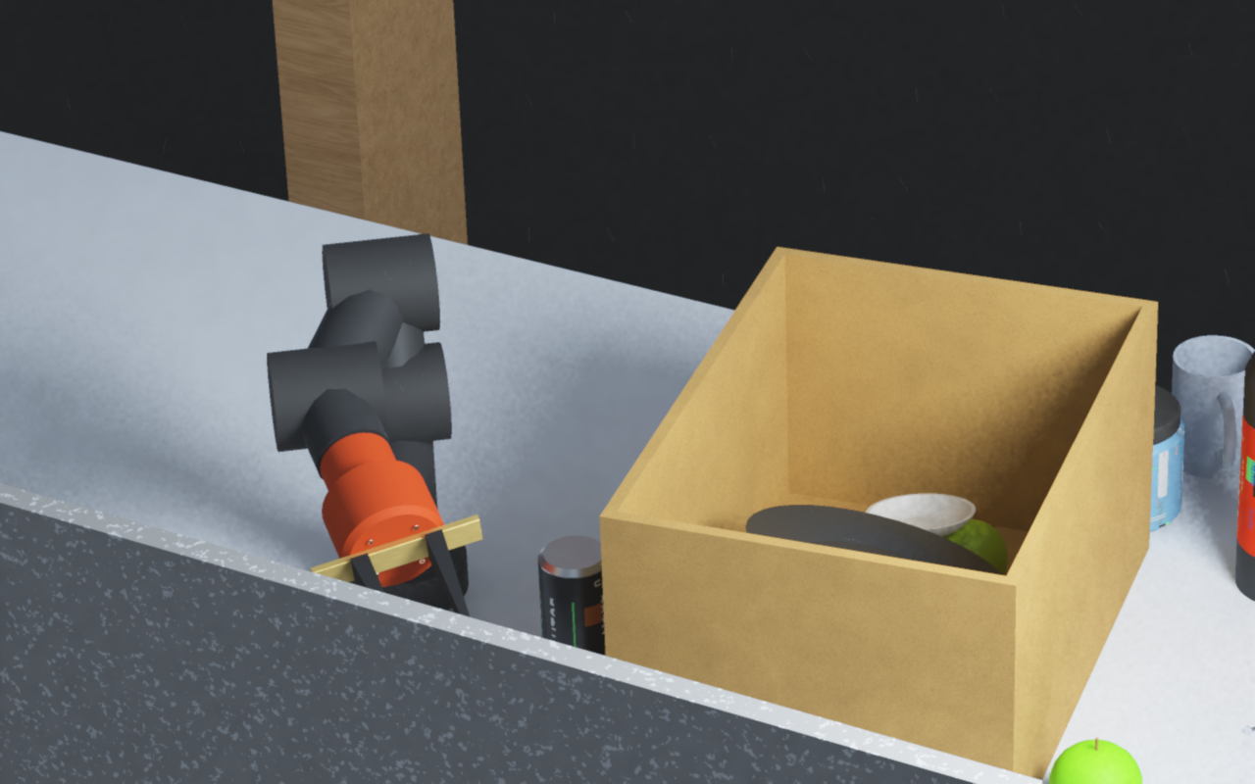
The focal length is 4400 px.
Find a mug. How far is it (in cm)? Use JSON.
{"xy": [1211, 403], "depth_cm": 345.6}
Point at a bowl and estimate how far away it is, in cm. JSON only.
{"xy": [927, 512], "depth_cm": 334.9}
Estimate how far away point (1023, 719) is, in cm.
306.1
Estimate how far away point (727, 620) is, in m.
3.074
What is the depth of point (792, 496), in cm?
348.4
